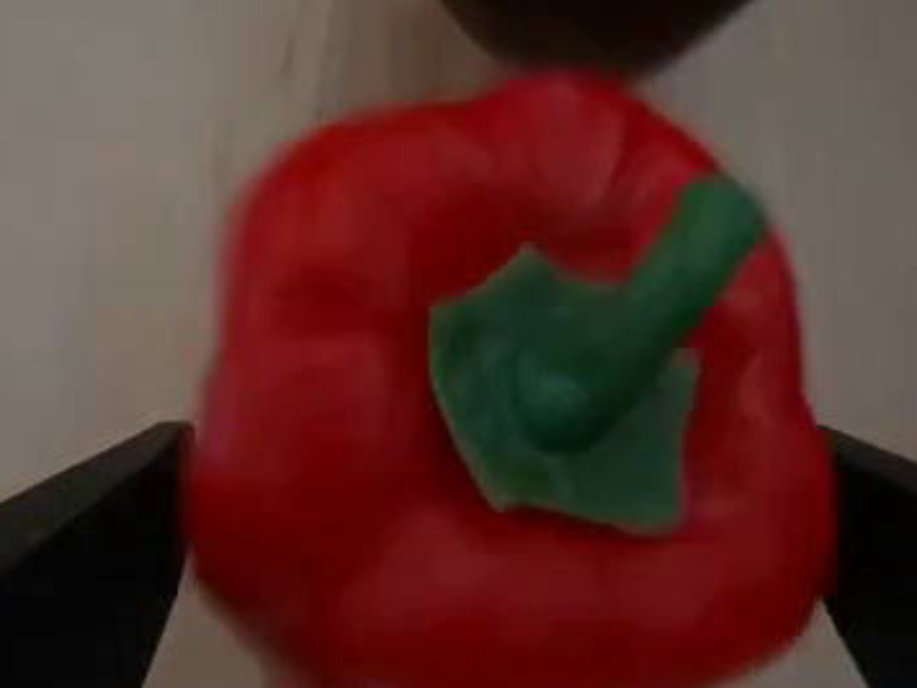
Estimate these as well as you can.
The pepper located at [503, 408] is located 0.033 metres from the end effector's fingertips.
